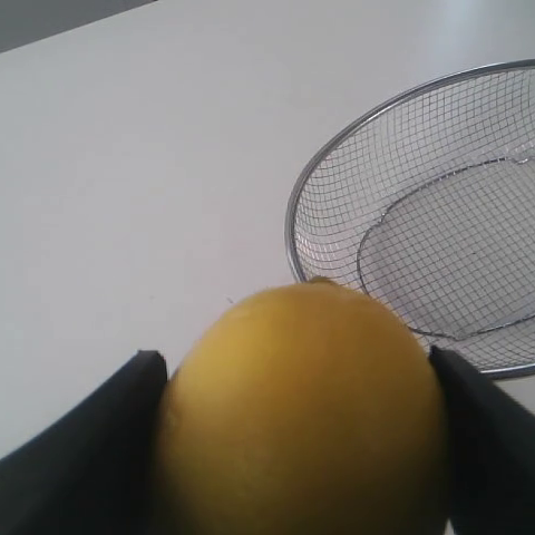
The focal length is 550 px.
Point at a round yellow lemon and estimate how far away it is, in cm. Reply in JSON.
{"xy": [304, 426], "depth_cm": 8.5}
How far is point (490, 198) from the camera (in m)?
0.423
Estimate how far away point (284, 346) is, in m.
0.093
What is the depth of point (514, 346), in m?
0.365
